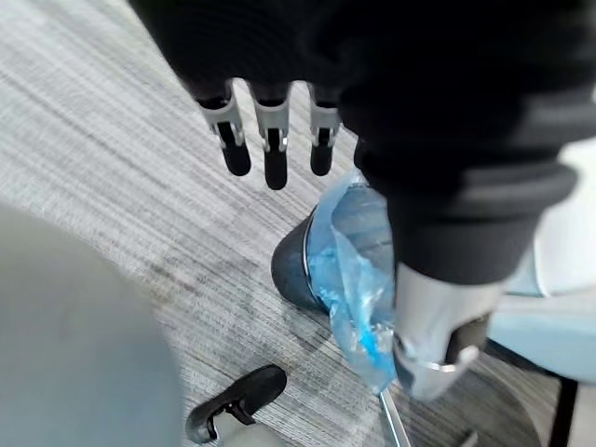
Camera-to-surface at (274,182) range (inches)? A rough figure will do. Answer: about 7 in
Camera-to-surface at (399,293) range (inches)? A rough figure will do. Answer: about 3 in
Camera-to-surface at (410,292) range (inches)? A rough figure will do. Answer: about 3 in
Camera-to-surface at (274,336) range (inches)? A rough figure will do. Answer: about 22 in
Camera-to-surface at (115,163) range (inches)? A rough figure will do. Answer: about 21 in
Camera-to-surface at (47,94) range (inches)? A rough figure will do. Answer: about 20 in
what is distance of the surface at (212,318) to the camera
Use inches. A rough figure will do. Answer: about 21 in
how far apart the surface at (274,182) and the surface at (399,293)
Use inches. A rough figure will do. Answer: about 5 in
